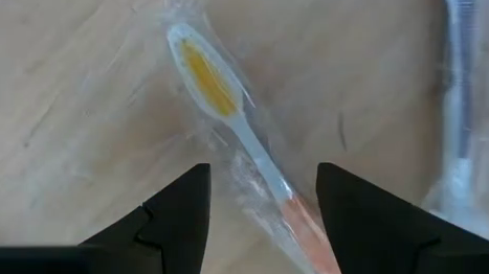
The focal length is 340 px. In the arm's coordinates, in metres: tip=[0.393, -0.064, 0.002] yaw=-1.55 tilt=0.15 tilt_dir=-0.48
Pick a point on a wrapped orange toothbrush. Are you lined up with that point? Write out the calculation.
Wrapped orange toothbrush: at (254, 151)
Where the gripper would land: (261, 173)
Offset right in the image ≈ -0.003 m
Offset up in the image ≈ 0.008 m
Image right, in the arm's axes = (cos(yaw), sin(yaw)) = (cos(-1.55), sin(-1.55)) = (0.021, -1.000)
Image up, in the arm's axes = (-sin(yaw), cos(yaw)) = (1.000, 0.021)
Move = offset right * image right + offset up * image up = -0.003 * (0.021, -1.000) + 0.008 * (1.000, 0.021) = (0.008, 0.003) m
New position = tip + move = (0.393, -0.064) + (0.008, 0.003) = (0.401, -0.061) m
Distance to move = sqrt(0.008^2 + 0.003^2) = 0.009 m
Lined up (within 0.02 m)? 0.009 < 0.02, so yes
